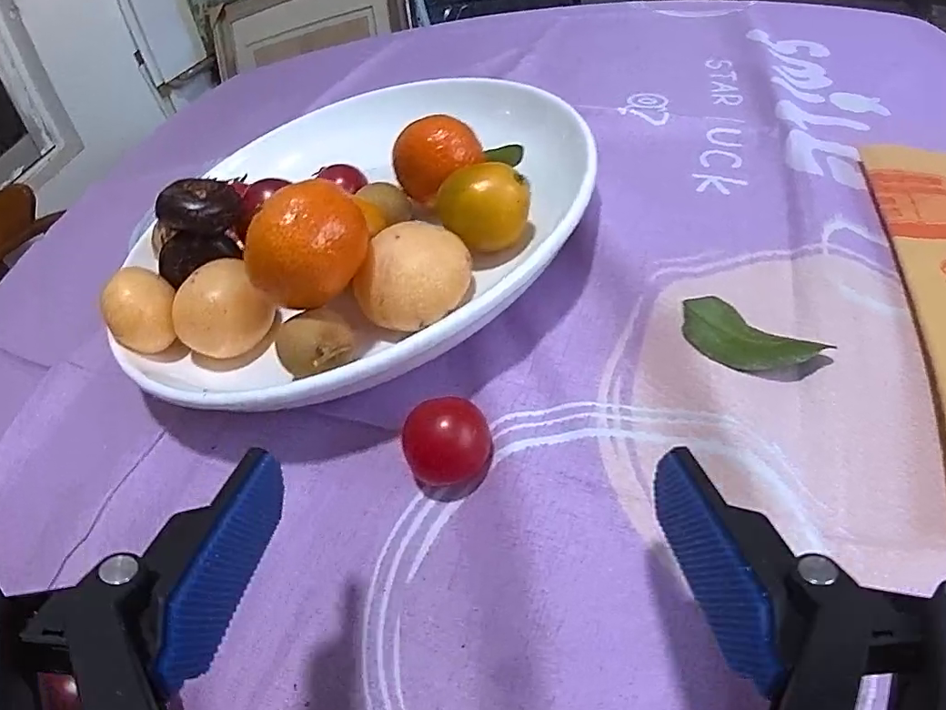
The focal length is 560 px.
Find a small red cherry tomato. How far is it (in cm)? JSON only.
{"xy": [442, 436], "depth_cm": 16.3}
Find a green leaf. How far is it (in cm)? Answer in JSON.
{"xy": [715, 329], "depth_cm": 17.9}
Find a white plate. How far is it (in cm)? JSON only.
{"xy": [357, 132], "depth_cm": 35.5}
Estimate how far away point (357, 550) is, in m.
0.16
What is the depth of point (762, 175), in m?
0.25
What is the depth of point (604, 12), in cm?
51.5
